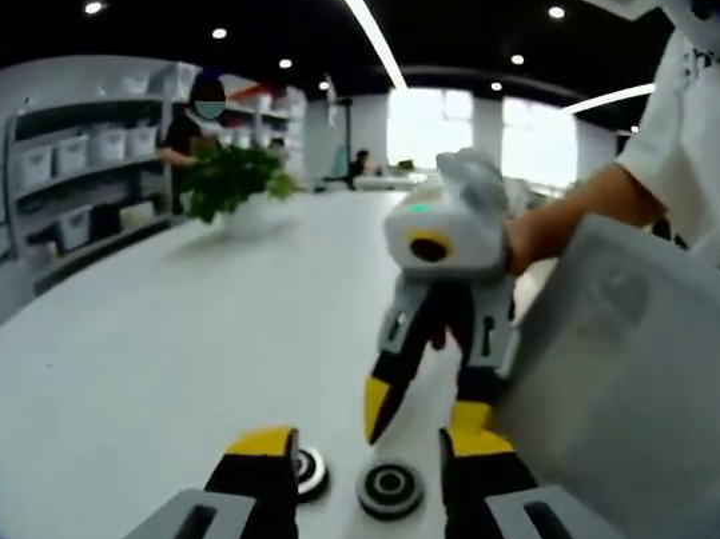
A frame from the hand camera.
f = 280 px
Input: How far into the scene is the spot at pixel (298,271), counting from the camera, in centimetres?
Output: 52.0 centimetres.
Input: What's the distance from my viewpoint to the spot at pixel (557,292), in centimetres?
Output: 21.9 centimetres.
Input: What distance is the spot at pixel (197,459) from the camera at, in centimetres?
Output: 16.0 centimetres.
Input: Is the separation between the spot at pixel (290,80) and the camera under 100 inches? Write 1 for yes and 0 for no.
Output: 0
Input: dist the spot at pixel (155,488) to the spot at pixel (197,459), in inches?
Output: 1.9 inches.
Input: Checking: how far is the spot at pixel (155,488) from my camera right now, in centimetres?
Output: 12.3 centimetres.
